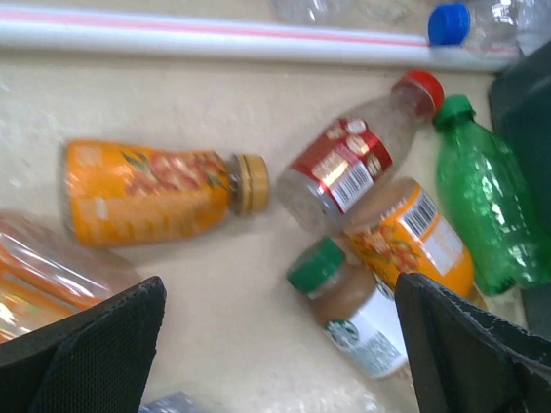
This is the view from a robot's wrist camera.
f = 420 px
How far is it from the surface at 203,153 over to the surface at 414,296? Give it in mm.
166 millimetres
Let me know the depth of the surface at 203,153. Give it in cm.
25.5 centimetres
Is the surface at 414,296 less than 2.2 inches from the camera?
No
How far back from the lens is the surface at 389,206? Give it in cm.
27.1 centimetres
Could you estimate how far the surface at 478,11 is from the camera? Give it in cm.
31.0 centimetres
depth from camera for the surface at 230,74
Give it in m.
0.319 metres
